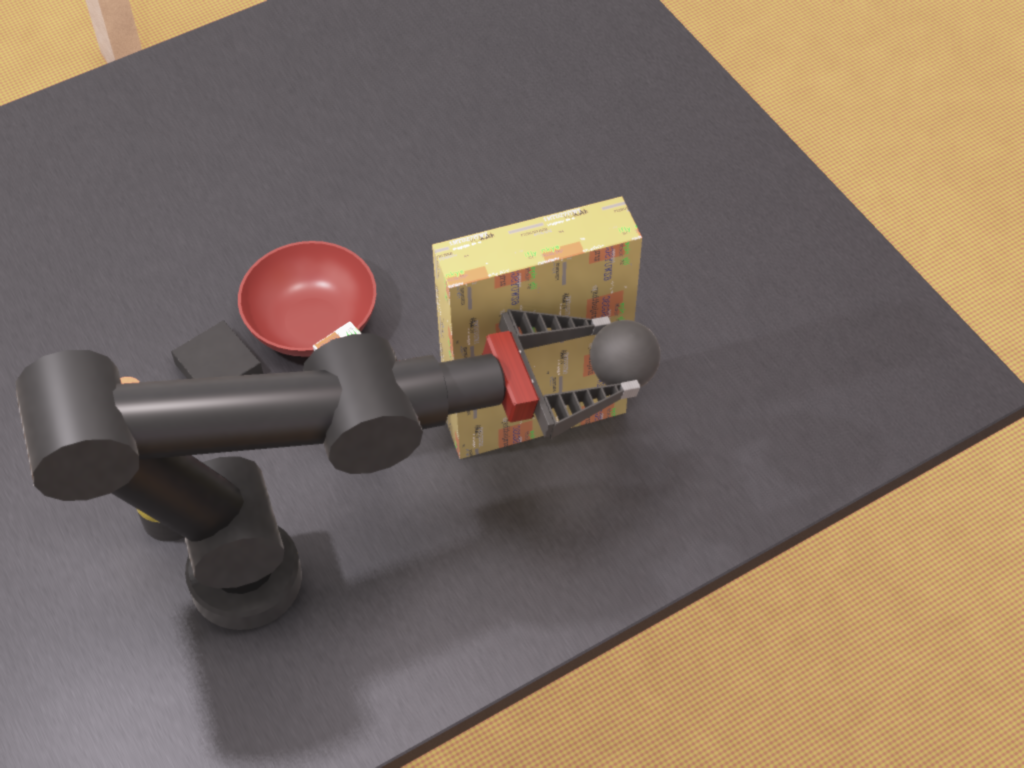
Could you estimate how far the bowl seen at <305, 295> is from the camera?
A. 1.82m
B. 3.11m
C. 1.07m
A
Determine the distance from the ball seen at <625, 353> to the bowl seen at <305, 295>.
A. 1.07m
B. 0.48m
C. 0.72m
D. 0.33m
B
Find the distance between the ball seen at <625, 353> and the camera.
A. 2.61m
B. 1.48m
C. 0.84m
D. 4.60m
B
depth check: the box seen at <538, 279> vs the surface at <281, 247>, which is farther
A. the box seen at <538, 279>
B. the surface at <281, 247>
B
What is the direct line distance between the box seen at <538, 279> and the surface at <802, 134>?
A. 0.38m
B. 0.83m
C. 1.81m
C
